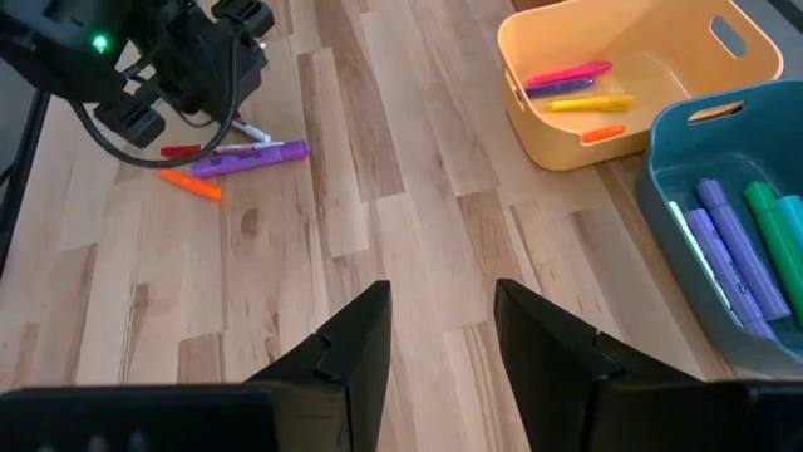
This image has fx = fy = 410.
(1) Sideways distance, fingertips to the yellow bin near (552, 126)?
Solution: Right by 0.101 m.
(2) The yellow bin near (552, 126) relative to the end effector axis, up/down, as seen from the wrist camera?
Solution: Up by 0.017 m.
(3) How much more forward travel do the fingers need to be level with the yellow bin near (552, 126)?
Solution: 0.226 m.
